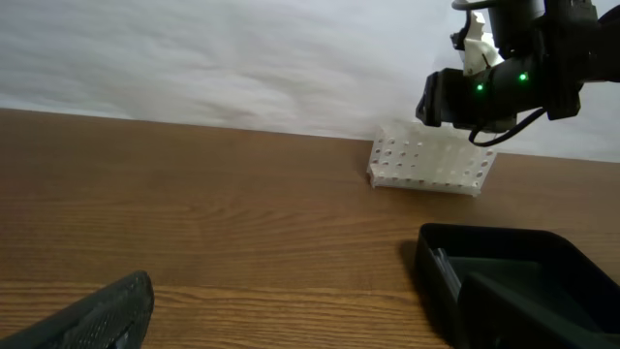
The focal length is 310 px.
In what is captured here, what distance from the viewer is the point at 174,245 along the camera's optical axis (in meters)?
0.34

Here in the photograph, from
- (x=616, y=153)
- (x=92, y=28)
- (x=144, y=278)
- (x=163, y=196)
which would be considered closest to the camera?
(x=144, y=278)

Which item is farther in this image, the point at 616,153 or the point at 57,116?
the point at 616,153

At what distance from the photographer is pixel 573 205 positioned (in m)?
0.53

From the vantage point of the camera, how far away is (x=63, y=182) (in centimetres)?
41.0

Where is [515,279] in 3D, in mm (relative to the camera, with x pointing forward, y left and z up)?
(355, -242, -119)

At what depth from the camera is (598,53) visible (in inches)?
9.41

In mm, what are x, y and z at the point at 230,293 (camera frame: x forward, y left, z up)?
(295, 70, -111)

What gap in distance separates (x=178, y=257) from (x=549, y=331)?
32.2cm

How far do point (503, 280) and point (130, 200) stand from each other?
0.46 m

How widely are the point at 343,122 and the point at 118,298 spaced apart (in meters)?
0.59

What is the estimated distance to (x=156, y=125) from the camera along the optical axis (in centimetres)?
59.7

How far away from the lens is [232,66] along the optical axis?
57.3 centimetres

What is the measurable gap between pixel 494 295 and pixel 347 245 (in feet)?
0.96

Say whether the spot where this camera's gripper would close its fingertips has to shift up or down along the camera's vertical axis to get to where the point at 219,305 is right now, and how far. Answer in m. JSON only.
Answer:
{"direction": "down", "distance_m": 0.082}

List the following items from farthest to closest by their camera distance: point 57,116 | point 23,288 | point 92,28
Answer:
point 57,116
point 92,28
point 23,288

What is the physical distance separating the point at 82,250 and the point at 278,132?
1.301 ft

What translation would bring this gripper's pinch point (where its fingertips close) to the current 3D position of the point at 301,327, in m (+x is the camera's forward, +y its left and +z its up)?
(0.178, 0.002, -0.097)

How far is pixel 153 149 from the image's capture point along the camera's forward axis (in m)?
0.51

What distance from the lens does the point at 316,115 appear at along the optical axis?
24.75 inches

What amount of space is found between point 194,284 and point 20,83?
562 millimetres

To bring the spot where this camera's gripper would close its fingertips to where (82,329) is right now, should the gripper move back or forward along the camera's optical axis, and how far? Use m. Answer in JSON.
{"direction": "back", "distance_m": 0.029}

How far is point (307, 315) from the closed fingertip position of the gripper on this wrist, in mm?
209

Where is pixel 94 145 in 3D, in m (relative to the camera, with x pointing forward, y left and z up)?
(0.504, 0.340, 0.048)

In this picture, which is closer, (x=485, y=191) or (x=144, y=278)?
(x=144, y=278)

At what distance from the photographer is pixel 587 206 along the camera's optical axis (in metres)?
0.53

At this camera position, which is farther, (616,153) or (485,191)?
(616,153)
